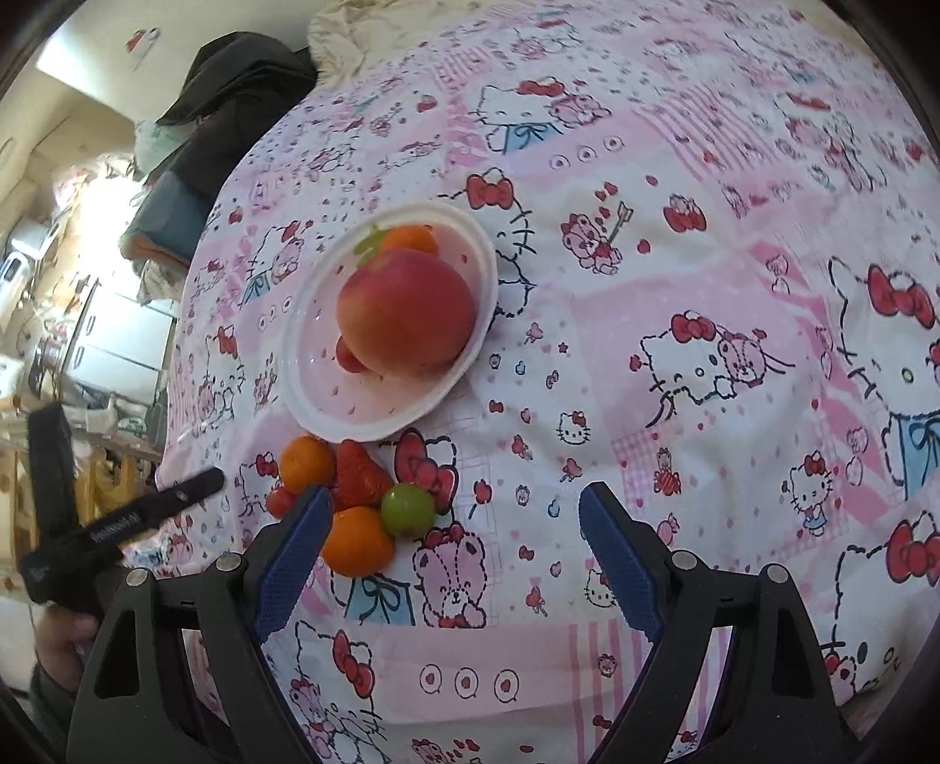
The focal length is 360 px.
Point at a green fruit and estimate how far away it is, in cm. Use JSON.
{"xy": [406, 510], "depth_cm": 18.4}
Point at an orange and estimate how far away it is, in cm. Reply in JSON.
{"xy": [357, 548], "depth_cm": 17.7}
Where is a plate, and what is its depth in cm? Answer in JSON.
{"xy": [338, 404], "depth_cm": 26.6}
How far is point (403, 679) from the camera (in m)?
0.16
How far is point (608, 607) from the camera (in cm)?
13.1
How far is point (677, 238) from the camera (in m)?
0.17
